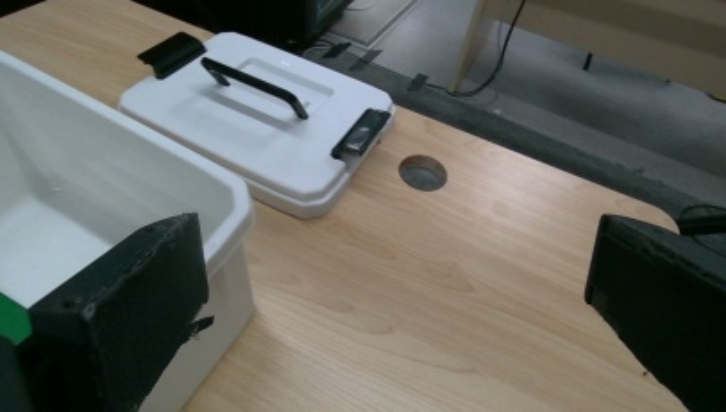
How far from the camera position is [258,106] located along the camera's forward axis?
38.1 cm

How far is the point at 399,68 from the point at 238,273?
1.57 m

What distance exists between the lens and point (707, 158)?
1.50 meters

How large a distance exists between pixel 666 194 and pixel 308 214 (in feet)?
4.93

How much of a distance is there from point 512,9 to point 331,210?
1.23 meters

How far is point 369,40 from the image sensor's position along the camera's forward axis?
1.76 m

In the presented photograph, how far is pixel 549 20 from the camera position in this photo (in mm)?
1251

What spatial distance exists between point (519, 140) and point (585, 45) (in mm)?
366

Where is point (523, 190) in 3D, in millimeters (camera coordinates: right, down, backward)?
(161, -15, -389)

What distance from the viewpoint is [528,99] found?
161.2 centimetres

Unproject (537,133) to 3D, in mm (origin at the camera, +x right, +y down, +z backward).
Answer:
(667, -277, -1479)

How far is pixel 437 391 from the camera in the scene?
0.26m

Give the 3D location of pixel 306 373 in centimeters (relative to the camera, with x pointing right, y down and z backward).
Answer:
(-3.8, 11.2, -26.1)

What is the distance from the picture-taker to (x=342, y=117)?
1.264ft

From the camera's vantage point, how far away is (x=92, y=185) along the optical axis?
287mm

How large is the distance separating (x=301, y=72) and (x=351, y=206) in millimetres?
174

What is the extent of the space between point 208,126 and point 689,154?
72.08 inches

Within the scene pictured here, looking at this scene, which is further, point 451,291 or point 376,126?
point 376,126

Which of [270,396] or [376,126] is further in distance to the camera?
[376,126]

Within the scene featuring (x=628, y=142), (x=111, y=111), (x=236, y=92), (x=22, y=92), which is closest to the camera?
(x=111, y=111)

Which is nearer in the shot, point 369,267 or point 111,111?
point 111,111

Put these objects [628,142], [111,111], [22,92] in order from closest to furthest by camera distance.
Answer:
[111,111]
[22,92]
[628,142]

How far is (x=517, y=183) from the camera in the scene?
1.295 feet
